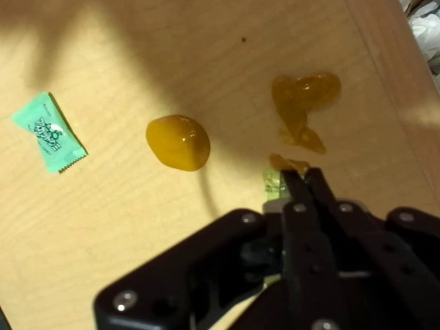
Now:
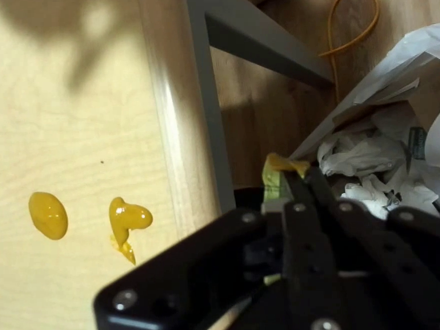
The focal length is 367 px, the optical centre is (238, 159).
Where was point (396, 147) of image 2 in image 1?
out of view
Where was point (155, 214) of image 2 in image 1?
[342, 74]
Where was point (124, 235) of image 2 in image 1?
[303, 119]
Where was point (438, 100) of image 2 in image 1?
out of view
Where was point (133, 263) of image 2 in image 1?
[324, 151]
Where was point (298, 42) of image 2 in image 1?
out of view
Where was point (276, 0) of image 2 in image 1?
out of view
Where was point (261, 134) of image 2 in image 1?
hidden
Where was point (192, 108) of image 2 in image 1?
out of view
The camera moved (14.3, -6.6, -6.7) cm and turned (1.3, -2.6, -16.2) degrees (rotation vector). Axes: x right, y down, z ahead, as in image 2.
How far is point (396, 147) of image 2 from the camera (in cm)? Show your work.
Match in image 1: out of view, so can't triangulate
Estimated depth ≈ 53.2 cm
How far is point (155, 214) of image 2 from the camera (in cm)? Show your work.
Match in image 1: (342, 74)
Lens distortion: small
With the camera's turn undone = (342, 74) rotated by (-1.3, 2.6, 16.2) degrees = (378, 116)
Disparity in x = 378 - 155 = 223 px
Pixels from centre = 378 - 238 = 140 px
Depth = (focal length * move right - pixels from centre * move ahead) / disparity = (367 * 14.3 - 140 * (-6.7)) / 223 = (5248.1 - (-938)) / 223 = 6186.1 / 223 = 27.7 cm
